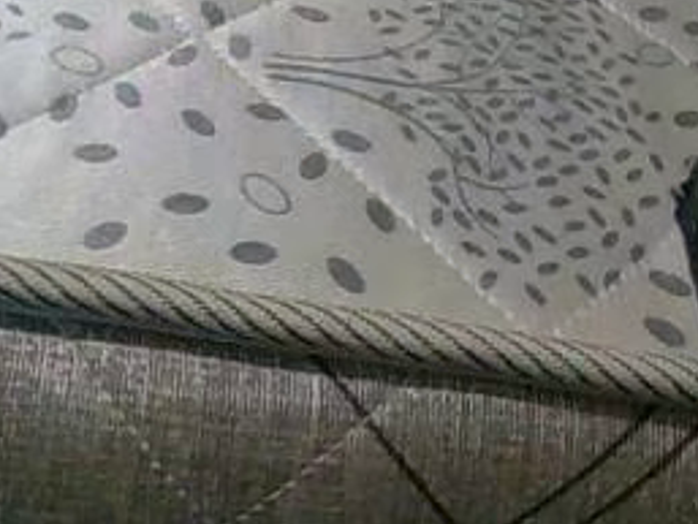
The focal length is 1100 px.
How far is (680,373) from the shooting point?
22.8 cm

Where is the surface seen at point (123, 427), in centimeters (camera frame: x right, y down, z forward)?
(-4.3, 3.1, 20.8)

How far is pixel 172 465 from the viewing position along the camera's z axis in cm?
21.1

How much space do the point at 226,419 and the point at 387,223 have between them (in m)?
0.055

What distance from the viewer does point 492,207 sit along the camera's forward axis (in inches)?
9.64

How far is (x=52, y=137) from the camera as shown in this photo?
228 millimetres

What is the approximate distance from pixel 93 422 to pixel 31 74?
0.082 m

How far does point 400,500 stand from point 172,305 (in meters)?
0.059

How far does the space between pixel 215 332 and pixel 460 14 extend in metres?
0.120

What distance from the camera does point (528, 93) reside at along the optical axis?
10.63 inches

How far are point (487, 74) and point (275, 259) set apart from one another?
82mm

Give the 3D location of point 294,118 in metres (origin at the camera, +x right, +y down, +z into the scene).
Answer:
(-0.013, -0.033, 0.247)

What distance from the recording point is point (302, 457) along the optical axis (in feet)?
0.704

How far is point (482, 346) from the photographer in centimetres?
21.7

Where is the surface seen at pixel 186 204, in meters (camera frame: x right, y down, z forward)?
(-0.034, -0.012, 0.226)

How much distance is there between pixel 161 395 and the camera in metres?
0.208

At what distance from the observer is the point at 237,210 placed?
0.228 meters

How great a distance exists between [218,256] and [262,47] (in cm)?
6.4
